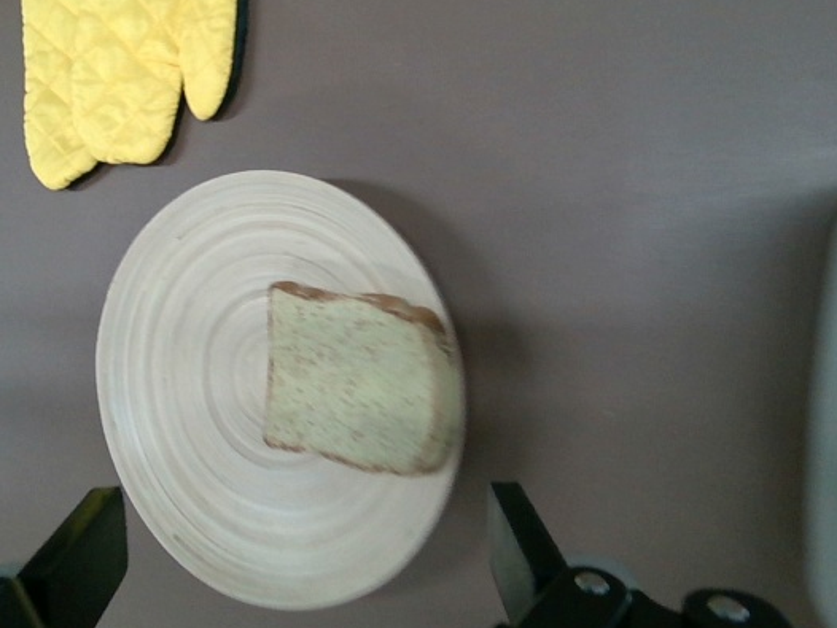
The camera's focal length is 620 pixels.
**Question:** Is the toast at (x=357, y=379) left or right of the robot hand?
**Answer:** Right, that's it.

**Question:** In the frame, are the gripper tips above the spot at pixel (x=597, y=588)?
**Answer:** Yes.

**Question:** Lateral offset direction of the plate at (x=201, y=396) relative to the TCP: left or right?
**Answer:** The answer is left.

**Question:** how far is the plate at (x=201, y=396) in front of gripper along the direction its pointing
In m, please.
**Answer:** About 0.312 metres.

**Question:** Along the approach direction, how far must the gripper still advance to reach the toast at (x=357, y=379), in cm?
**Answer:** Close to 21.8 centimetres.

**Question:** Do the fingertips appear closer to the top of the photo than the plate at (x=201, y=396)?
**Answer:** No.

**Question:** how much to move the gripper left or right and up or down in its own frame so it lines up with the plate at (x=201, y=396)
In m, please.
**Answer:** It's 0.101 metres left and 0.075 metres down.

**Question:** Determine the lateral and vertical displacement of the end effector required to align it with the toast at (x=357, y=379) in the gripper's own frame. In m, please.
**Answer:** You'd move 0.019 metres right and 0.033 metres down.

